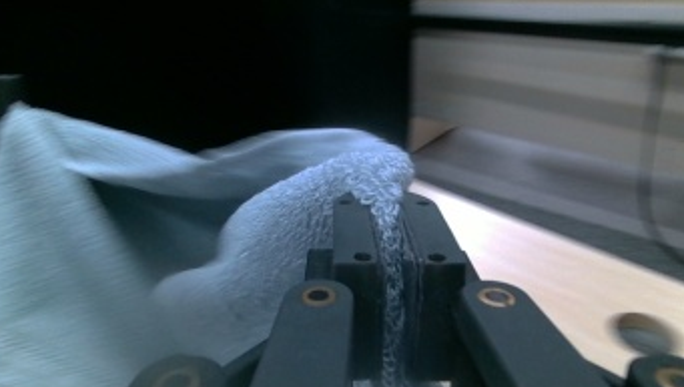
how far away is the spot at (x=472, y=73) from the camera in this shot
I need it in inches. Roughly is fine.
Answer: Approximately 63in.
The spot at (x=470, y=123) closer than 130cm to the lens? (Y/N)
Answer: N
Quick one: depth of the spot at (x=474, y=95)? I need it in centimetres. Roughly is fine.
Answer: It's about 162cm away.
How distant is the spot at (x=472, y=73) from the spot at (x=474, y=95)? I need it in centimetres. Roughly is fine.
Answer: Just about 8cm.
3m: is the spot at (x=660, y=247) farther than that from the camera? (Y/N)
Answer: N
